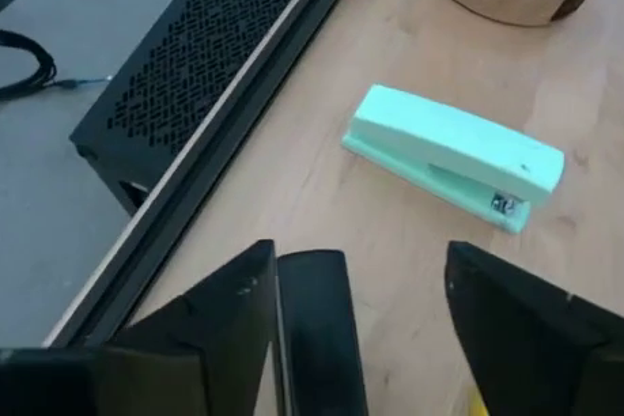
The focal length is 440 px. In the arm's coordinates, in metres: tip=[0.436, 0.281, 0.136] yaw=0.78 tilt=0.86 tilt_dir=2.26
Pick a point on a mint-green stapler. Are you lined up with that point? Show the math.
Mint-green stapler: at (456, 171)
Where the gripper would land, going straight down: (324, 316)
Offset right in the picture ≈ 0.076 m
Offset up in the picture ≈ 0.082 m
Picture right, in the arm's axes = (cos(yaw), sin(yaw)) = (cos(0.78), sin(0.78)) = (0.711, 0.703)
Picture up, in the arm's axes = (-sin(yaw), cos(yaw)) = (-0.703, 0.711)
Move = offset right × picture right + offset up × picture up = 0.076 × (0.711, 0.703) + 0.082 × (-0.703, 0.711) = (-0.004, 0.112) m
Target = tip + move = (0.436, 0.281) + (-0.004, 0.112) = (0.432, 0.393) m
Length of the move = √((-0.004)² + 0.112²) = 0.112 m
Lined up (within 0.02 m)? 0.112 ≥ 0.02, so no
